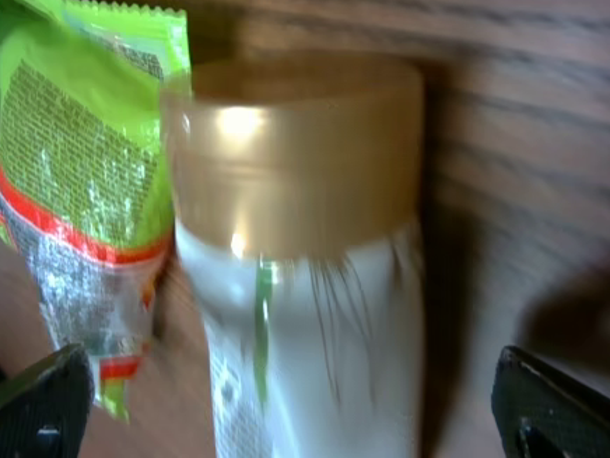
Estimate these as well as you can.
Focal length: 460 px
[request] how far left right up down to get on the gold cap at (x=291, y=126)
A rough figure will do. Say it as you would aloud.
[reply] Right by one millimetre, then up by fifty-one millimetres
[request] Shift the hand to face the green packet at (x=90, y=52): how much over and up or down? A rough figure will do. Say it as you would aloud.
[reply] Left by fifty-eight millimetres, then up by fifty-seven millimetres
[request] What's the distance from my viewpoint to the gold cap at (x=291, y=126)? A rough figure will do. Say it as you would aloud.
[reply] Seventy-six millimetres
